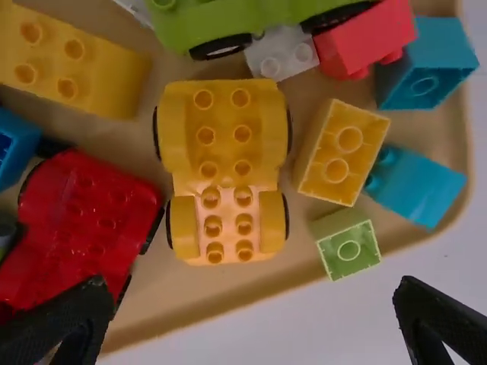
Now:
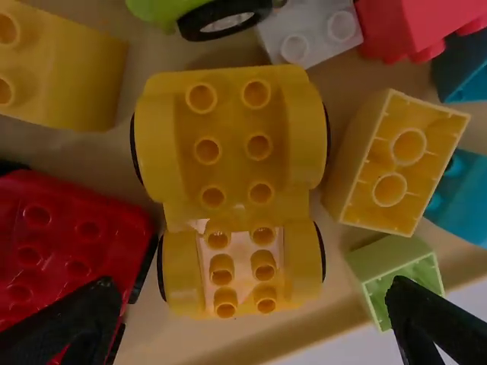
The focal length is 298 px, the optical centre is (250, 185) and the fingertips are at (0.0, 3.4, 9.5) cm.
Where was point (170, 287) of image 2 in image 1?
[175, 235]
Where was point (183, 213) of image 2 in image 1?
[186, 181]
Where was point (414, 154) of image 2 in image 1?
[354, 145]
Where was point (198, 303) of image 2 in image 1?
[195, 248]
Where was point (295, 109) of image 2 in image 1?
[266, 110]
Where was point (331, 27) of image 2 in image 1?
[295, 54]
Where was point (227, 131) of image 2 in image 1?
[220, 123]
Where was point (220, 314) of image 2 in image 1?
[210, 260]
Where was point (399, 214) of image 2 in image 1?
[343, 189]
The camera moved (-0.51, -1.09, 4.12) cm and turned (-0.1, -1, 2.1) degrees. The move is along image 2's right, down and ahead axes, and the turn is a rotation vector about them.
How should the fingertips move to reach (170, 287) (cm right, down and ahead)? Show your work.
Match in image 1: (175, 235)
Lens distortion: small
Corrected for the turn = (175, 235) rotated by (0.1, 1, -2.1) degrees = (182, 237)
Disparity in y = 237 − 287 = -50 px
Pixels from centre = 237 − 185 = 52 px
Depth = (focal length × move down − pixels from centre × move ahead) / disparity = (298 × (-1.09) − 52 × 4.12) / (-50) = (-324.82 − 214.24) / (-50) = -539.06 / (-50) = 10.8 cm
Right of the camera = (x − centre x) × depth / focal length = (170 − 250) × 10.8 / 298 = -2.9 cm
Down from the camera = (y − centre y) × depth / focal length = (287 − 185) × 10.8 / 298 = 3.7 cm
Offset = (right, down, depth) − fingertips = (-2.9, 3.7, 10.8) − (0.0, 3.4, 9.5) = (-2.9, 0.3, 1.3) cm
Would closing now pinch that exact spot? maybe
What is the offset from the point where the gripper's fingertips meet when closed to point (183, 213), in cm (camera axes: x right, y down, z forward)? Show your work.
Match in image 1: (186, 181)
Lens distortion: small
Corrected for the turn = (186, 181) rotated by (0.1, 1, -2.1) degrees = (191, 183)
Disparity in y = 183 − 213 = -30 px
Pixels from centre = 183 − 185 = -2 px
Depth = (focal length × move down − pixels from centre × move ahead) / disparity = (298 × (-1.09) − (-2) × 4.12) / (-30) = (-324.82 − (-8.24)) / (-30) = -316.58 / (-30) = 10.6 cm
Right of the camera = (x − centre x) × depth / focal length = (183 − 250) × 10.6 / 298 = -2.4 cm
Down from the camera = (y − centre y) × depth / focal length = (213 − 185) × 10.6 / 298 = 1.0 cm
Offset = (right, down, depth) − fingertips = (-2.4, 1.0, 10.6) − (0.0, 3.4, 9.5) = (-2.4, -2.4, 1.1) cm
Would closing now pinch that exact spot? no
